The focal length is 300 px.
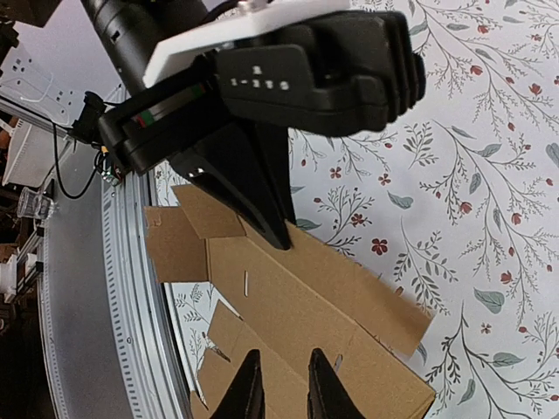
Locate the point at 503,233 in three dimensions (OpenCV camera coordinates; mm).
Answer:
(207, 24, 223)

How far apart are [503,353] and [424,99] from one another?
0.895 feet

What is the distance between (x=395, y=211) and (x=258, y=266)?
0.490 ft

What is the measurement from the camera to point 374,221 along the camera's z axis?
28.7 cm

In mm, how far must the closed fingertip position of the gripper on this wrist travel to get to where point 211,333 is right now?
268

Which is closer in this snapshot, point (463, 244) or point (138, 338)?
point (463, 244)

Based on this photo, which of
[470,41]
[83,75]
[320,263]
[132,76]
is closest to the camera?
[132,76]

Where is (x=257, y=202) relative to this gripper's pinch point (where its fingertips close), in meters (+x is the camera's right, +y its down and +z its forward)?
(-0.012, -0.055, 0.044)

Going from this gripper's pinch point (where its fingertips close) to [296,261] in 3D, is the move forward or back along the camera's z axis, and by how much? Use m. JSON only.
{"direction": "forward", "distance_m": 0.079}

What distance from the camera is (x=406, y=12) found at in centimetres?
32.5

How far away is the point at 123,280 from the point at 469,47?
0.608m

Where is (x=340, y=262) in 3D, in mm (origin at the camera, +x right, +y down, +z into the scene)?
(29, 26, 142)

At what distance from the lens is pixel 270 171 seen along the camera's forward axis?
0.138m

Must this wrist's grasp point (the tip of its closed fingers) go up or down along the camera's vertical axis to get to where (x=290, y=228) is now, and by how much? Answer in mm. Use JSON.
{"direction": "up", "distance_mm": 42}

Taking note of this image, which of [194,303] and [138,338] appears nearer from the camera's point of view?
[194,303]

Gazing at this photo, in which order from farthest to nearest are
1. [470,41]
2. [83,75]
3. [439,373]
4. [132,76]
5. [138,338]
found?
[83,75]
[138,338]
[470,41]
[439,373]
[132,76]

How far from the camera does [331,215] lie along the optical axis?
310 millimetres

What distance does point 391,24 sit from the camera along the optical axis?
5.0 centimetres

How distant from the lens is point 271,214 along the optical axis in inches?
5.67

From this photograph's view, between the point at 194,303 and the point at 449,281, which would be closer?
the point at 449,281

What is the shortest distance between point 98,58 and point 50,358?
777 mm

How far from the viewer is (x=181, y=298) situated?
14.89 inches

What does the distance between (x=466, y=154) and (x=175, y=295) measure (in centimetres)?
39.7

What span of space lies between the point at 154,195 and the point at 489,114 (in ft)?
1.576

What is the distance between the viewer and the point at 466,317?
0.728 feet

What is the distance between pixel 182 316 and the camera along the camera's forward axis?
369mm

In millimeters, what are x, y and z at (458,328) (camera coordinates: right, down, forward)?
(161, 110, 223)
